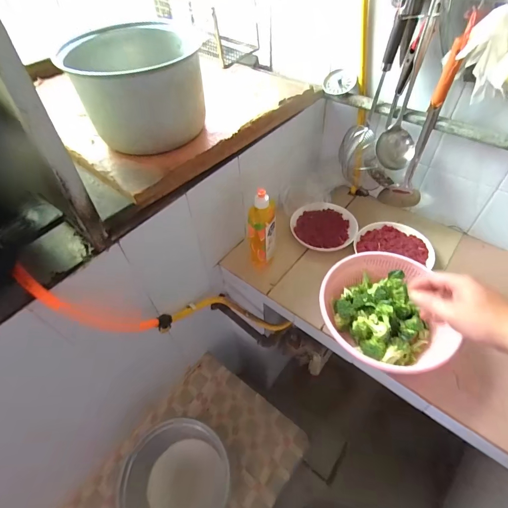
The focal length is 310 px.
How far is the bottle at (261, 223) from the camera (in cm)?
68.9
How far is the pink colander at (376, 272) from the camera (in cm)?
61.4
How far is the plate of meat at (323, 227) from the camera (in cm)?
81.4
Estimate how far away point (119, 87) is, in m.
0.49
